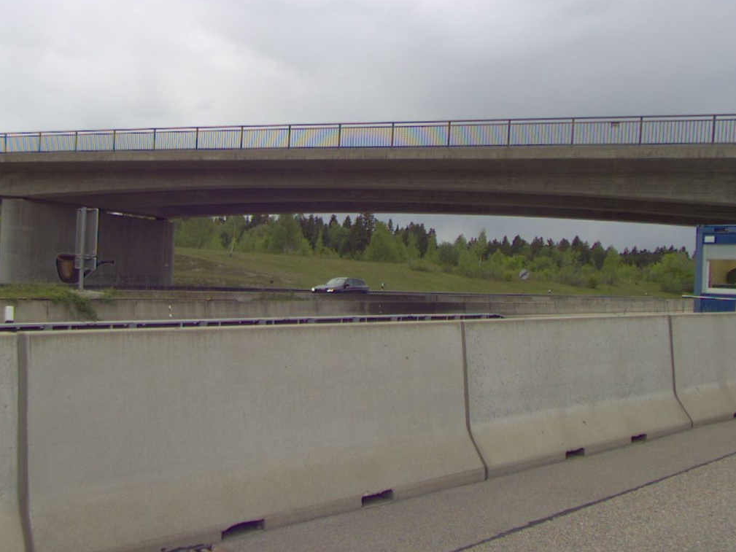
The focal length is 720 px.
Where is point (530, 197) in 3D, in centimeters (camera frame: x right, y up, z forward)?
(816, 388, 3888)

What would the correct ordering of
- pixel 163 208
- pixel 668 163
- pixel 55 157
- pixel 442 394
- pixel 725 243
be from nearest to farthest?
1. pixel 442 394
2. pixel 725 243
3. pixel 668 163
4. pixel 55 157
5. pixel 163 208

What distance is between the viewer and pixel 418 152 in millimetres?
32901

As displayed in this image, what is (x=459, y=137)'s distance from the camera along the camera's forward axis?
3269 centimetres

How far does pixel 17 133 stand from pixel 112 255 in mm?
10505

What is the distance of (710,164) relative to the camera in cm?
3162

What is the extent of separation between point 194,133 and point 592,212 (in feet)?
74.8

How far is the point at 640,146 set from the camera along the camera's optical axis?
31.0 m

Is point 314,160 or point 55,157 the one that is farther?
point 55,157

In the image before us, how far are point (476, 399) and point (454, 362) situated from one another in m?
0.37

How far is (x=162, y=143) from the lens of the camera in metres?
36.1

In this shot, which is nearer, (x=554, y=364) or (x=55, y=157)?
(x=554, y=364)

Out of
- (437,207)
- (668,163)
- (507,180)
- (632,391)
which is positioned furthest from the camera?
(437,207)

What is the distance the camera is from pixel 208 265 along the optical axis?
6796cm

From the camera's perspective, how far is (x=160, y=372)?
3928 mm

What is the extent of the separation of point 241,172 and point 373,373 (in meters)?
33.2

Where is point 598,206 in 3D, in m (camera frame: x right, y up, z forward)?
(11.24, 3.30, 38.23)

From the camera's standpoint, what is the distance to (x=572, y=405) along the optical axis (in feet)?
22.7

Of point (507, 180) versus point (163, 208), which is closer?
point (507, 180)

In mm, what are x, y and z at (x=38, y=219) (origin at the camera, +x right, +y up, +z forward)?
(-20099, 3382, 41398)

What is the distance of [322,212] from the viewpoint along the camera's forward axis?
47.6m

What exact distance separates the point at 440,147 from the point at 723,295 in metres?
17.7

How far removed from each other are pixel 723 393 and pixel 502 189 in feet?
83.3
